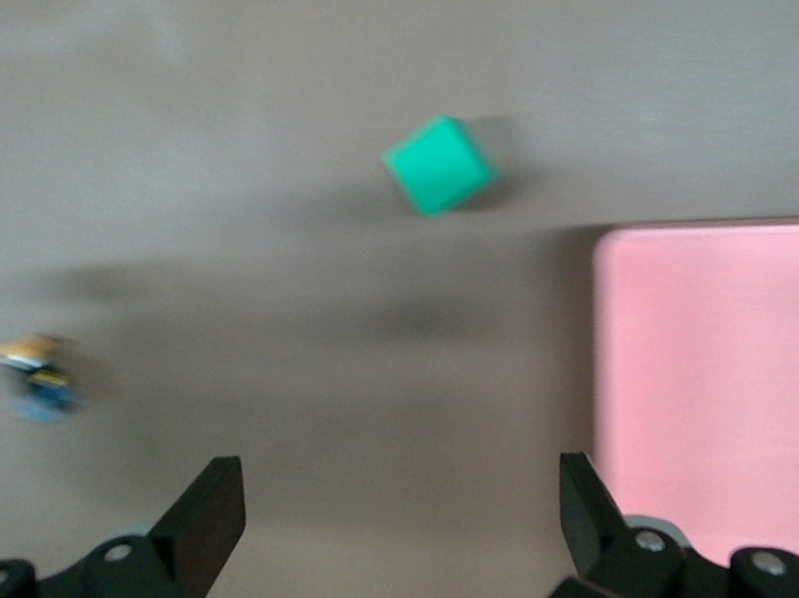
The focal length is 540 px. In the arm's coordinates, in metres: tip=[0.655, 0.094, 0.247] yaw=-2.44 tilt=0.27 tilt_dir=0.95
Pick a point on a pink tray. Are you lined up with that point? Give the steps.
Pink tray: pixel (738, 330)
Where the gripper would land: (506, 288)
Error right in the picture ≈ 0.157 m
Error up in the picture ≈ -0.022 m
Picture right, in the arm's axes = (cos(yaw), sin(yaw)) = (cos(-2.44), sin(-2.44)) = (-0.764, -0.645)
Picture up, in the arm's axes = (-sin(yaw), cos(yaw)) = (0.645, -0.764)
Move = error right * picture right + error up * picture up = 0.157 * (-0.764, -0.645) + (-0.022) * (0.645, -0.764) = (-0.134, -0.084) m
New position = tip + move = (0.655, 0.094) + (-0.134, -0.084) = (0.521, 0.010) m
Distance to move = sqrt((-0.134)^2 + (-0.084)^2) = 0.158 m
Lined up (within 0.02 m)? 0.158 >= 0.02, so no
